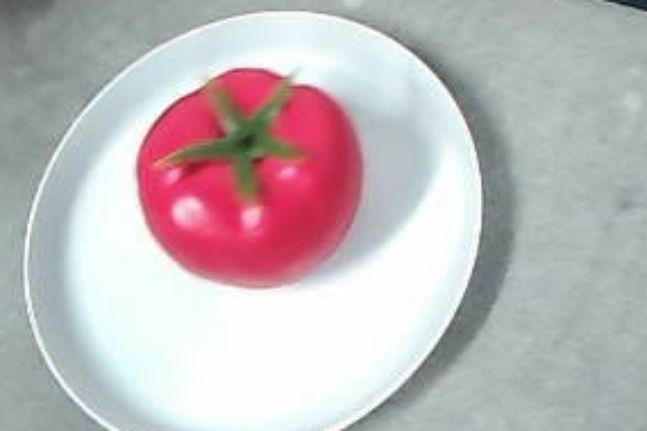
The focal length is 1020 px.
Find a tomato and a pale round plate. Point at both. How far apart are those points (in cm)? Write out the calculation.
Tomato: at (250, 168), depth ≈ 35.2 cm
Pale round plate: at (200, 368), depth ≈ 39.1 cm
Difference across the image ≈ 7.7 cm
Depth difference = 39.1 - 35.2 = 3.9 cm
Total distance = sqrt(difference across the image^2 + depth difference^2) = sqrt(7.7^2 + 3.9^2) = 8.6 cm
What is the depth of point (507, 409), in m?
0.353
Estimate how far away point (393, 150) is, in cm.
39.8
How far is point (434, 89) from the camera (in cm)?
39.0
